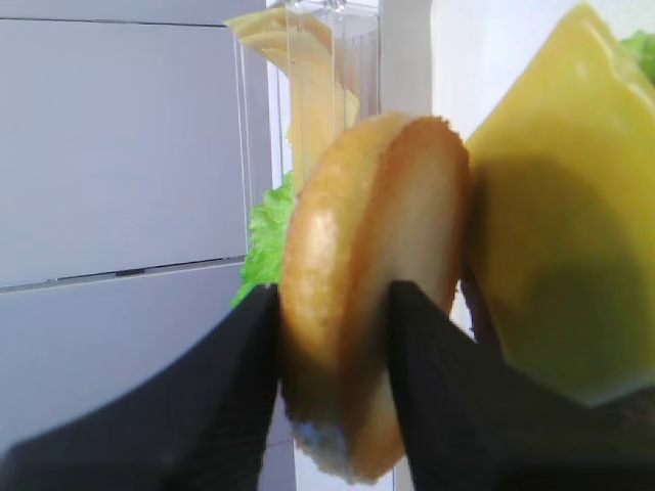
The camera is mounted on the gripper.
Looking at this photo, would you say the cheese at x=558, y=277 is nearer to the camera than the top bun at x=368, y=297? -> No.
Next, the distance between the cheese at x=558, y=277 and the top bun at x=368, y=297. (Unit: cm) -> It's about 5.4 cm.
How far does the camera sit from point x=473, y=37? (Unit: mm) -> 214 mm.
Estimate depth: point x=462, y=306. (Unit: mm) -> Its depth is about 234 mm.
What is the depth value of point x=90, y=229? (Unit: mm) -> 698 mm, roughly.
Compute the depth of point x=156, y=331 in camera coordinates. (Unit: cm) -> Close to 75.3 cm.
